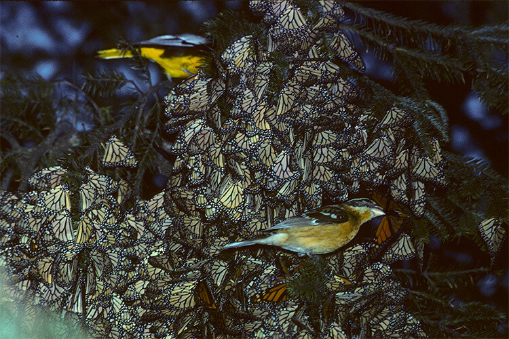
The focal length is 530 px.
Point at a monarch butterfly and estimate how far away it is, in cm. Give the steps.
Position in the image: (388, 219)
Endpoints: (387, 198), (389, 239)
Size in the image = √((389 − 387)² + (239 − 198)²) = 41 px
Real size ≈ 4.7 cm
Depth = focal length × real size / size in the image = 530 × 4.7 / 41 = 60.8 cm
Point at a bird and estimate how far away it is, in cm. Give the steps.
Position in the image: (319, 228)
Endpoints: (224, 249), (383, 210)
Size in the image = √((383 − 224)² + (249 − 210)²) = 164 px
Real size ≈ 17.9 cm
Depth = focal length × real size / size in the image = 530 × 17.9 / 164 = 57.8 cm
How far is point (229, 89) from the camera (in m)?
0.549
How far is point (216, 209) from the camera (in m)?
0.546
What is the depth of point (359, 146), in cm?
56.4
